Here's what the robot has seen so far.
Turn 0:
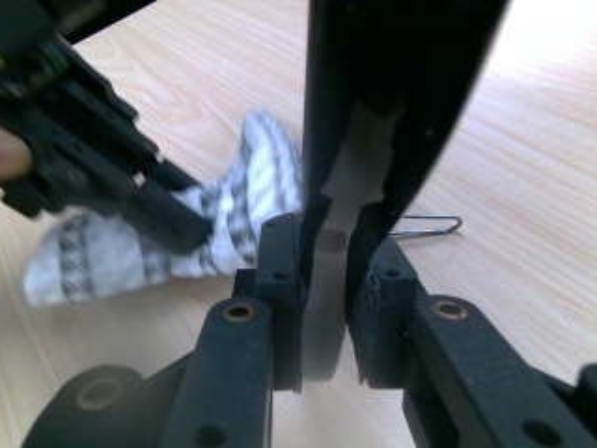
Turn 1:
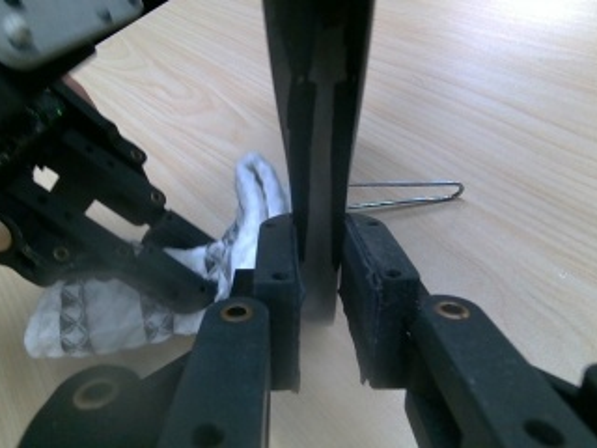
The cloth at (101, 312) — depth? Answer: 174 millimetres
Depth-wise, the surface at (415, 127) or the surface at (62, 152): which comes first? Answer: the surface at (62, 152)
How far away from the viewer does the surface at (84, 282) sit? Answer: 176 millimetres
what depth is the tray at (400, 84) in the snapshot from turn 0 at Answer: 48 millimetres
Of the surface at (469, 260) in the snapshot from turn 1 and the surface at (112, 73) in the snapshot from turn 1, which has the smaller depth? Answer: the surface at (469, 260) in the snapshot from turn 1
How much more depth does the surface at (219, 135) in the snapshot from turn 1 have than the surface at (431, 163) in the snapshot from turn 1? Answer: 60 millimetres
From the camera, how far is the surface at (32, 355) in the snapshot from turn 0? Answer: 213 millimetres
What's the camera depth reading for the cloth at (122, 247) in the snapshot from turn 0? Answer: 188 millimetres
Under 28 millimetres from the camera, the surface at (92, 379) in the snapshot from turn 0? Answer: no
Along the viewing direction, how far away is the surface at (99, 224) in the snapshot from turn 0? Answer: 190 millimetres
